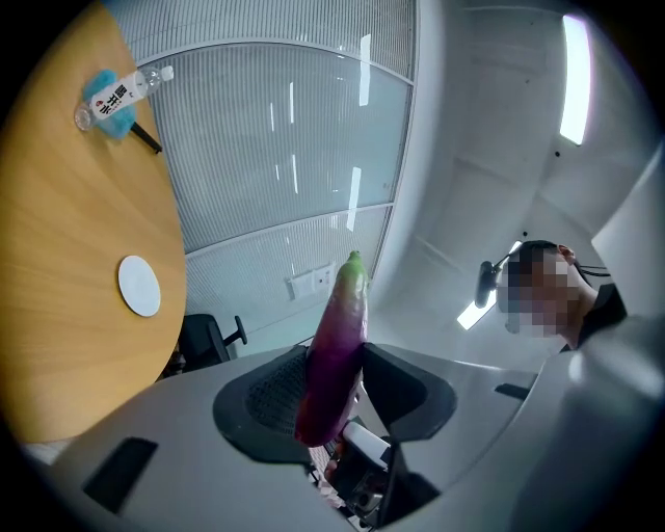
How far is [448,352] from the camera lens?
85.56 inches

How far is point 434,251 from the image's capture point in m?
2.027

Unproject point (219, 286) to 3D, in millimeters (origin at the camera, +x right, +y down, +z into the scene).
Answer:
(-849, 144, 1033)

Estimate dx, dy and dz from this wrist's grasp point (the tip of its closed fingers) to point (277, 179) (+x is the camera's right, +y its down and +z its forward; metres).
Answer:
(-0.329, -0.572, 0.718)

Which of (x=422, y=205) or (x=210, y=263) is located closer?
(x=210, y=263)

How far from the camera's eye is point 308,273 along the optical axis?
144.2 centimetres

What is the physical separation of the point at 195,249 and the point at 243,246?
12.20 inches

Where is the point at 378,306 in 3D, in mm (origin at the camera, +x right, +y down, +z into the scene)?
(912, 770, 3001)

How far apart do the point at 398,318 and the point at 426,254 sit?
1511 millimetres

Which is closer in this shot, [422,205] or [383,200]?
[383,200]

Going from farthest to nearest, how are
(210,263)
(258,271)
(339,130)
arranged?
(258,271)
(210,263)
(339,130)

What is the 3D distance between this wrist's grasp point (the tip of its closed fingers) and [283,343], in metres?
2.235

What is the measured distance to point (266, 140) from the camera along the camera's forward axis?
66.3cm

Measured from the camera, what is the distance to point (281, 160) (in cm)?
76.9

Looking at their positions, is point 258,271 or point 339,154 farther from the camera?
point 258,271

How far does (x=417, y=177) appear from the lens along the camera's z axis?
4.562 feet

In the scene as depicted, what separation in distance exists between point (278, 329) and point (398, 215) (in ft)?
6.244

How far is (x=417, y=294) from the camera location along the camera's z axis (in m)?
2.484

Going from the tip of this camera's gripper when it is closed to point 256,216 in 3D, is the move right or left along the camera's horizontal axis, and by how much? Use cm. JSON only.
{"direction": "left", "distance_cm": 48.4}

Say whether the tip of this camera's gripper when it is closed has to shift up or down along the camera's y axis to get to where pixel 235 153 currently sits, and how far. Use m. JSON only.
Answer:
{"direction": "up", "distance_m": 0.639}

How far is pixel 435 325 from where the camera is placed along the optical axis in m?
2.303

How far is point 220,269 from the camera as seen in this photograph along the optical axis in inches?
38.23

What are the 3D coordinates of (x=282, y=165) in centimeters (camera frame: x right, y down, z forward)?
(-29.1, -58.5, 79.2)

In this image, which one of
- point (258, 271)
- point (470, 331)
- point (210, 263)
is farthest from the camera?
point (470, 331)

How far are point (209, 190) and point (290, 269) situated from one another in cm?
82.8

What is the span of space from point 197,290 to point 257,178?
896 mm

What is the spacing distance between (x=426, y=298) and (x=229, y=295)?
2694mm
